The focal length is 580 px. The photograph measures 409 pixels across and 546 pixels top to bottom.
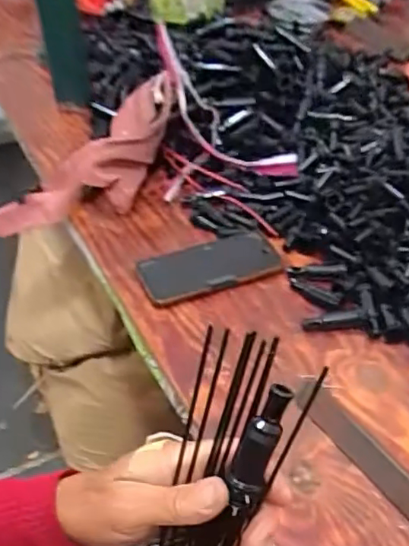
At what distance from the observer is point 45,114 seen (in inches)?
41.27

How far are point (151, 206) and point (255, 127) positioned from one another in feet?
0.668

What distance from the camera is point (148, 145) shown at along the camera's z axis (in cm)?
82.3

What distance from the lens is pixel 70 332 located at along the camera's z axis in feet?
3.666

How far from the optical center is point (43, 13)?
1.041m

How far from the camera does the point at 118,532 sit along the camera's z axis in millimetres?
306

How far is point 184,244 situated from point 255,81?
36.0 cm

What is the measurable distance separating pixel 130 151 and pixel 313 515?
53.4cm

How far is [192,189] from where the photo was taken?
0.848 metres

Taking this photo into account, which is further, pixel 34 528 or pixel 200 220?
pixel 200 220

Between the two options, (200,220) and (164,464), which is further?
(200,220)

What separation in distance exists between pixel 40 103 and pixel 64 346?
1.381 feet

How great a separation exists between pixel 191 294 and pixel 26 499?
34.8 cm

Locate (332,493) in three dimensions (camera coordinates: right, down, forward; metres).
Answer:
(0.111, 0.191, 0.467)

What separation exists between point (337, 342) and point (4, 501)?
37.7cm

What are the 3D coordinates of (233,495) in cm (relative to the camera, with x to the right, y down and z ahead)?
(1.6, 12.1, 29.8)

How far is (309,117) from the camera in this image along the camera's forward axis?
0.893 meters

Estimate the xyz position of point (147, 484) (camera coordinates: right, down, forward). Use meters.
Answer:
(-0.033, 0.120, 0.313)

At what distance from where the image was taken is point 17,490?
1.167ft

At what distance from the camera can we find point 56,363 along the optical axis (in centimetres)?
121.2
